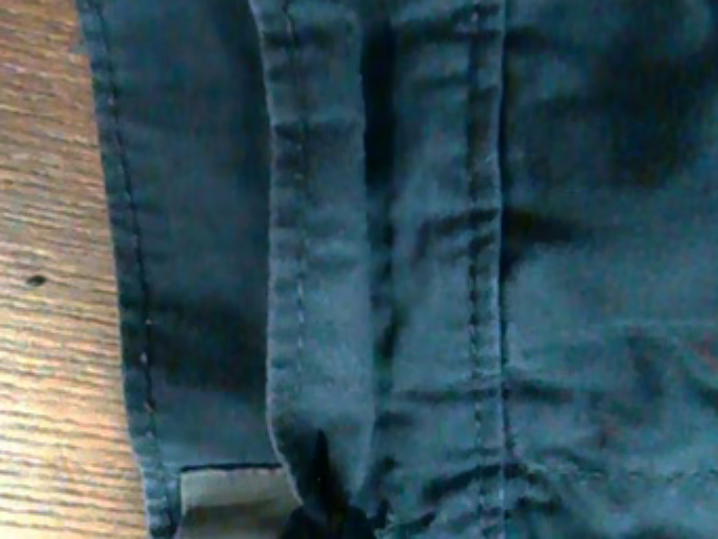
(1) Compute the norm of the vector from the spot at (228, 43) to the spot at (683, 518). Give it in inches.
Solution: They're about 4.3 inches apart.
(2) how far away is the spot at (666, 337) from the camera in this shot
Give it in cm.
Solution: The spot at (666, 337) sits about 11.1 centimeters away.
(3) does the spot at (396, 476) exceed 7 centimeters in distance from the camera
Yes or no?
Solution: Yes
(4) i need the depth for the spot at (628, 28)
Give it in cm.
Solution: 9.9 centimeters.
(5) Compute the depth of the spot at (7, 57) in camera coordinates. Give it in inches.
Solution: Depth: 3.6 inches.
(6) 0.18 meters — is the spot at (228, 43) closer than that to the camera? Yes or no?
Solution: Yes
